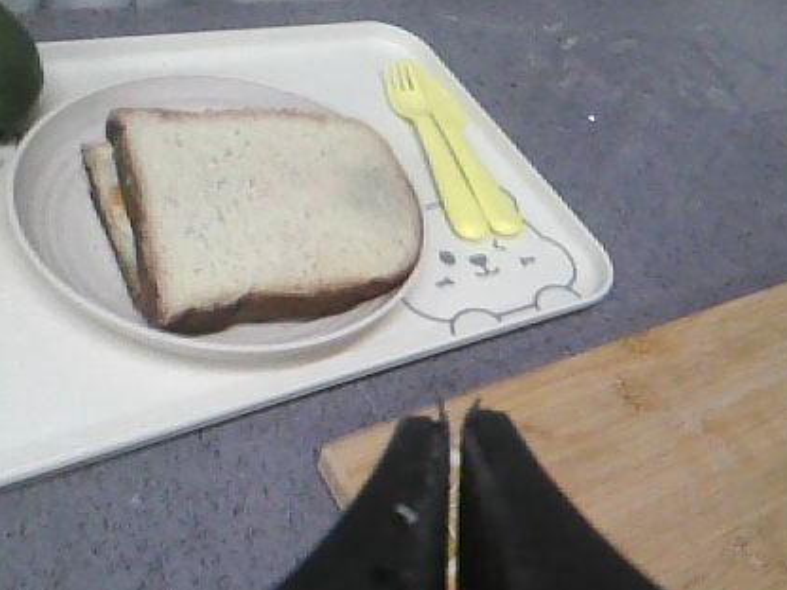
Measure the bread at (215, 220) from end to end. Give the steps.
Real size: about 14.8 cm
Opposite edges: (103, 220), (420, 220)
Size in the image = 420 - 103 = 317 px
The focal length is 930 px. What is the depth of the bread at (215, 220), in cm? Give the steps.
Distance = focal length * real size / size in the image = 930 * 14.8 / 317 = 43.4 cm
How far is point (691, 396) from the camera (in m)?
0.46
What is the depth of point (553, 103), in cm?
65.3
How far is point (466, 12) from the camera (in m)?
0.71
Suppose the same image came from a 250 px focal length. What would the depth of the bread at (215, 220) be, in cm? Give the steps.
Distance = focal length * real size / size in the image = 250 * 14.8 / 317 = 11.7 cm
